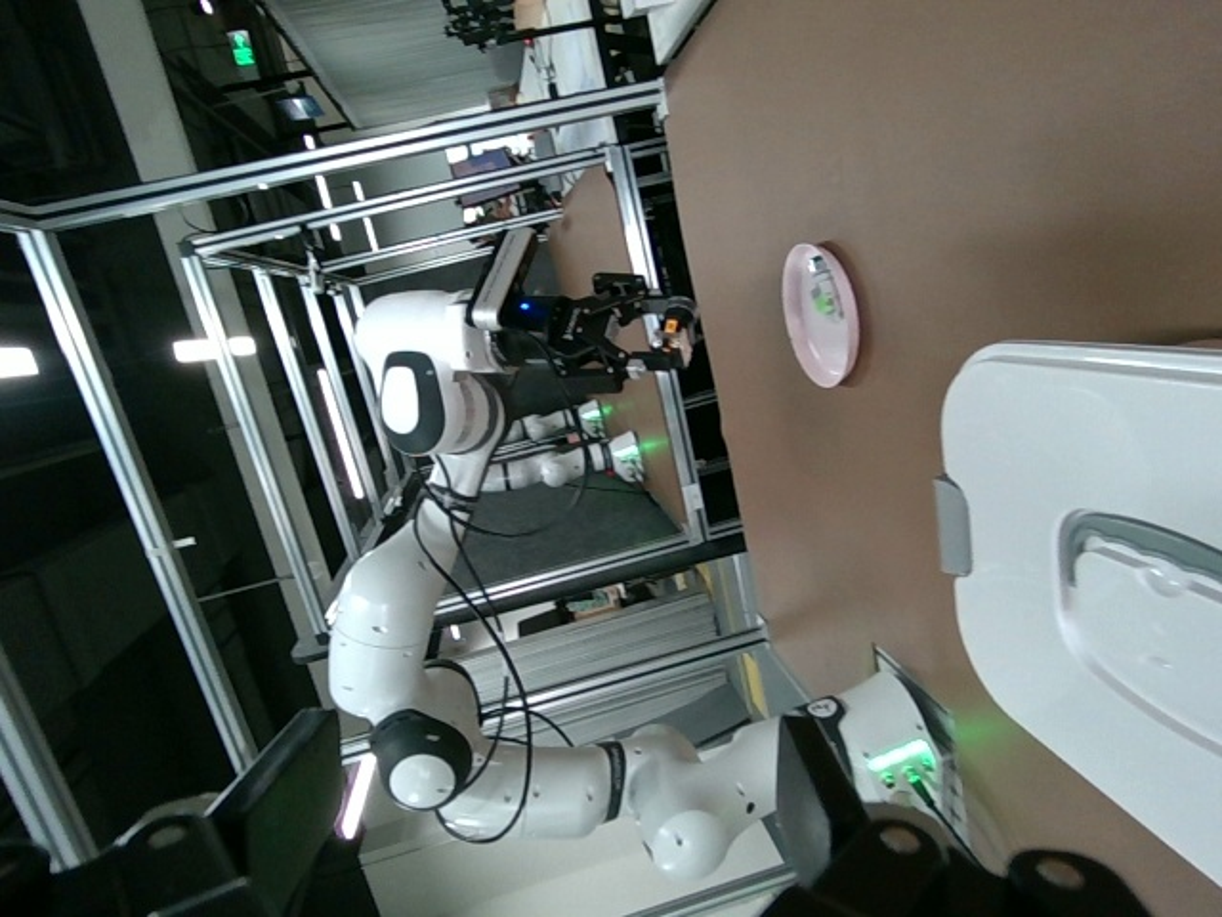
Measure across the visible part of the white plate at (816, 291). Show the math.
True size ≈ 18.0 cm
Edges: (811, 244), (831, 386)
Apparent size = √((831 − 811)² + (386 − 244)²) = 143 px
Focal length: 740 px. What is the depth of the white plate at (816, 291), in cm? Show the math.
Depth = focal length × true size ÷ apparent size = 740 × 18.0 ÷ 143 = 93.1 cm
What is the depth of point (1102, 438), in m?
0.33
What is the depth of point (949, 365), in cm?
70.5
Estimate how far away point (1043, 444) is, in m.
0.37
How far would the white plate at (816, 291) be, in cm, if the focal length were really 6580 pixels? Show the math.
Depth = focal length × true size ÷ apparent size = 6580 × 18.0 ÷ 143 = 828.3 cm
